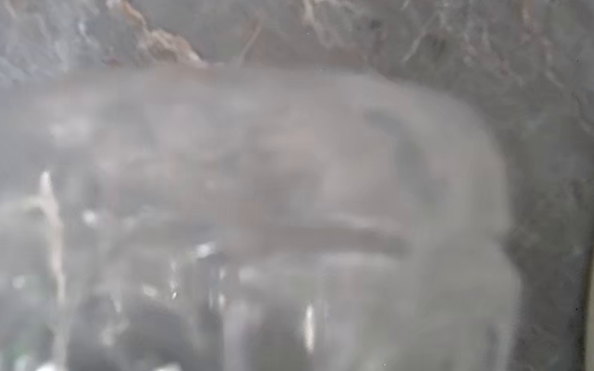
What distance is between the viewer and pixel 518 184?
12.5cm

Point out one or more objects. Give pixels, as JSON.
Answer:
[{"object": "bottle", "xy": [223, 355]}]

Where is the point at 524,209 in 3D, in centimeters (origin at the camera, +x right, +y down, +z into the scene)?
(4.9, 0.6, 12.5)

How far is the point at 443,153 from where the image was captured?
0.117 meters

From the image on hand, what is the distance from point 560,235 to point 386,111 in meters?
0.051

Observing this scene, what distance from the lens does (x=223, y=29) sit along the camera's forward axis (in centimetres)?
9.9

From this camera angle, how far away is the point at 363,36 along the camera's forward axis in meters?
0.110

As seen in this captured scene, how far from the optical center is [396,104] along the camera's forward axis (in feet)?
0.371

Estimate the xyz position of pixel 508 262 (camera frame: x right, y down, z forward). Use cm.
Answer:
(4.6, 1.7, 12.4)

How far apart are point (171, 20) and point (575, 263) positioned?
4.11 inches

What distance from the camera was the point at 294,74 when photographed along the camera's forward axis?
105 millimetres

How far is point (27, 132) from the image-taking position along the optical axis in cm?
8.6

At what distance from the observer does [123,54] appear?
0.304ft

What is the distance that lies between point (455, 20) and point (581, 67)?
0.033 m
